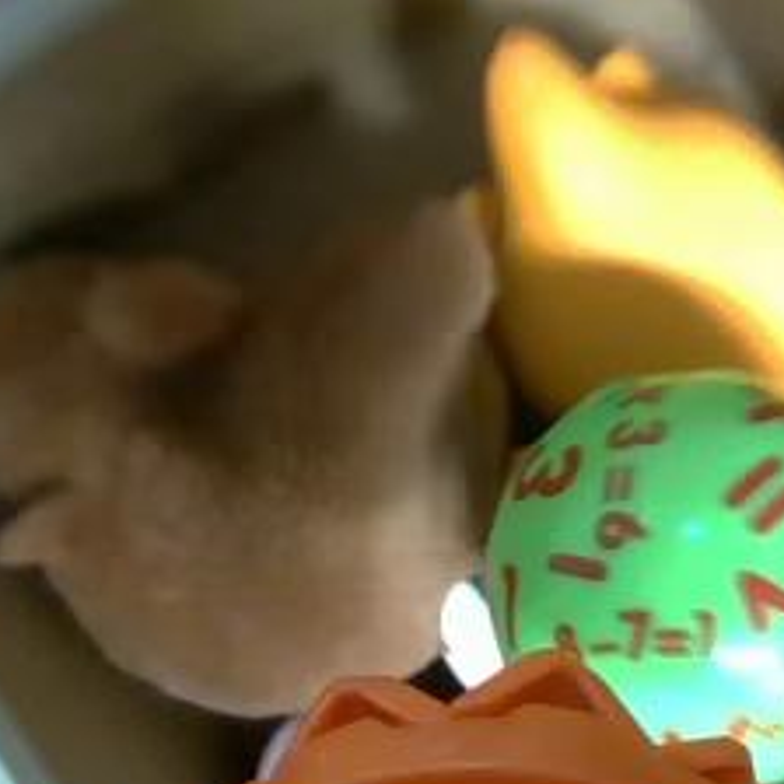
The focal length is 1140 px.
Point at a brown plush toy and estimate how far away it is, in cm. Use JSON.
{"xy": [236, 442], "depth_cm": 18.7}
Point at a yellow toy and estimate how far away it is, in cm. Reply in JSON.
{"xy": [680, 264], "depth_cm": 20.0}
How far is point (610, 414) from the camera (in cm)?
16.0
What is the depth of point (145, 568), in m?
0.195
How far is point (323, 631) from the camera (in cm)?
19.7
